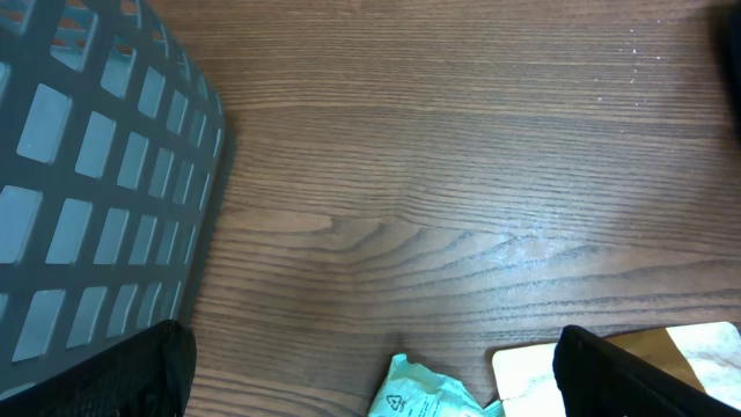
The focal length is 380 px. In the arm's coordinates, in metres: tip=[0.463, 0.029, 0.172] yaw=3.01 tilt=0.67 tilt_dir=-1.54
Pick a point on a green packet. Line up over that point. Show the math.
Green packet: at (420, 393)
Spot straight below the gripper: (399, 306)
Gap right in the image ≈ 0.015 m
Gap up in the image ≈ -0.051 m
Image right, in the arm's axes = (cos(yaw), sin(yaw)) = (cos(3.01), sin(3.01)) = (-0.991, 0.131)
Image up, in the arm's axes = (-sin(yaw), cos(yaw)) = (-0.131, -0.991)
Move = gap right × image right + gap up × image up = 0.015 × (-0.991, 0.131) + (-0.051) × (-0.131, -0.991) = (-0.008, 0.053) m
Target = tip + move = (0.463, 0.029) + (-0.008, 0.053) = (0.455, 0.082) m
Length of the move = √((-0.008)² + 0.053²) = 0.054 m
Lined up to begin with (within 0.02 m)? 0.054 ≥ 0.02, so no
